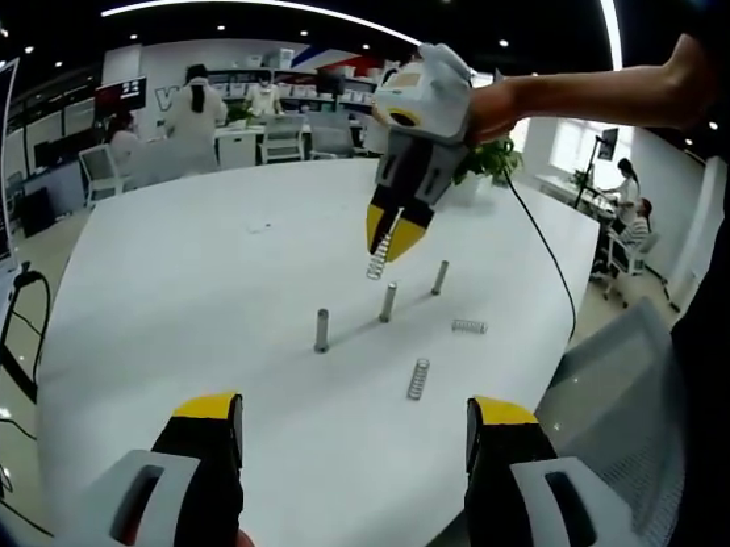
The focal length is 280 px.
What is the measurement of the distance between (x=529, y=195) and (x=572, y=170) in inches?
166.41

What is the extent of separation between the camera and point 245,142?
2.52 m

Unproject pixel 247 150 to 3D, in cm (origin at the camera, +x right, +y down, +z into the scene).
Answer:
(-124.9, -132.1, 258.6)

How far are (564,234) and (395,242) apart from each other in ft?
3.28

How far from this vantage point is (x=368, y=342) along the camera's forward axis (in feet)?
1.10

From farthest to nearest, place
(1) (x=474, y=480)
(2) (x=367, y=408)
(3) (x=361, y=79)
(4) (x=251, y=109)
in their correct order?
(3) (x=361, y=79) > (4) (x=251, y=109) > (2) (x=367, y=408) > (1) (x=474, y=480)

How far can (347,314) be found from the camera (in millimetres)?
373

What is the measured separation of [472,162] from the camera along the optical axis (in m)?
0.79

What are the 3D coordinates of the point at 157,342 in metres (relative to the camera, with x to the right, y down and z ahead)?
(-0.260, 0.087, 0.270)

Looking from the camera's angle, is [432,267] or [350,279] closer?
[350,279]

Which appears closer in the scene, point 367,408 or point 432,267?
point 367,408

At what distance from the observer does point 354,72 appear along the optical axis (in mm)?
5110

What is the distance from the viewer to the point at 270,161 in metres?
2.80

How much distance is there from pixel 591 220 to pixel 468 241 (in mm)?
1413

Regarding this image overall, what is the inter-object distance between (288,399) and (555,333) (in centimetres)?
42.3

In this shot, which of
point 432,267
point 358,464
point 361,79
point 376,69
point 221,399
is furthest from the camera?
point 376,69

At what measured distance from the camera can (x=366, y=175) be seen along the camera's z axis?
1070 millimetres

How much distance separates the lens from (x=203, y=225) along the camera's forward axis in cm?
54.7

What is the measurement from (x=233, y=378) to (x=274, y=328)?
89 millimetres

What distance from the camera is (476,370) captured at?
313 mm

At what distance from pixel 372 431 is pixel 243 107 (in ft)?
12.67

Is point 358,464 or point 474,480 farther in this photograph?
point 358,464

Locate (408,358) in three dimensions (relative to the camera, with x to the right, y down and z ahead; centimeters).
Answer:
(5.2, 10.2, 32.0)
